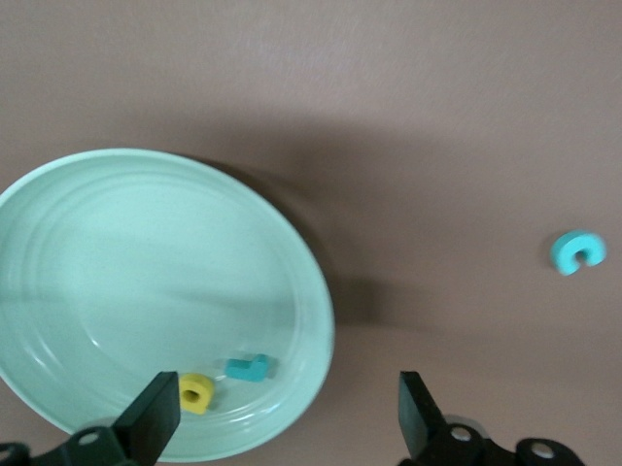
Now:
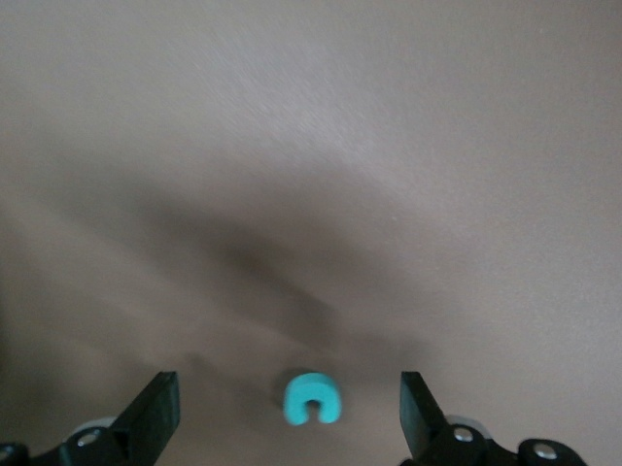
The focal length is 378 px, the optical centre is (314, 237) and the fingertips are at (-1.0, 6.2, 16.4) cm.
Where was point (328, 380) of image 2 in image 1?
[591, 233]
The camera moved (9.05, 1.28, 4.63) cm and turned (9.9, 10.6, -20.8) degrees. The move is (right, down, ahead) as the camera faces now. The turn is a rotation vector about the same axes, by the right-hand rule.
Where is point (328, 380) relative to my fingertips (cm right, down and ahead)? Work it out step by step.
Match in image 1: (591, 233)
Lens distortion: small
Without the rotation = (591, 233) rotated by (-9.9, -10.6, 20.8) degrees = (477, 375)
Disparity in x = 477 - 328 = 149 px
Pixels from centre = 477 - 314 = 163 px
Depth = (focal length * move right - pixels from centre * move ahead) / disparity = (378 * 9.05 - 163 * 4.63) / 149 = (3420.9 - 754.69) / 149 = 2666.21 / 149 = 17.9 cm
Right of the camera = (x - centre x) * depth / focal length = (328 - 314) * 17.9 / 378 = 0.7 cm
Down from the camera = (y - centre y) * depth / focal length = (380 - 237) * 17.9 / 378 = 6.8 cm
From the fingertips = (right, down, depth) - fingertips = (0.7, 6.8, 17.9) - (-1.0, 6.2, 16.4) = (1.7, 0.6, 1.5) cm
Between the fingers? maybe
